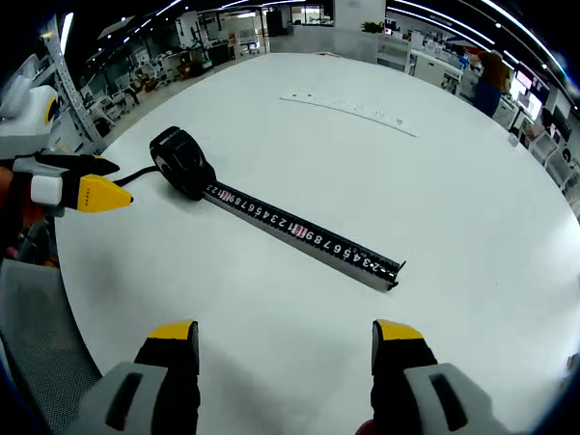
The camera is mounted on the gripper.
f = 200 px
### Tell me the distance from the viewpoint to pixel (277, 188).
0.246 m

### Along the viewing direction, how far away is pixel (194, 75)?
3.447 m

### Pixel (179, 209) — depth?
0.239 m

### Range to pixel (218, 151)?
0.301 m

